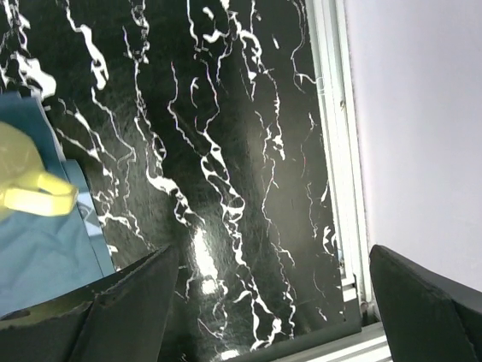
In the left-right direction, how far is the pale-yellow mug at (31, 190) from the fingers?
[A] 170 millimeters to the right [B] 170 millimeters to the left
B
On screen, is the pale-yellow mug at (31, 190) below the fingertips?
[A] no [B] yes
A
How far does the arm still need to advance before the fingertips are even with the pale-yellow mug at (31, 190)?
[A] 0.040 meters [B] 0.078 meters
B
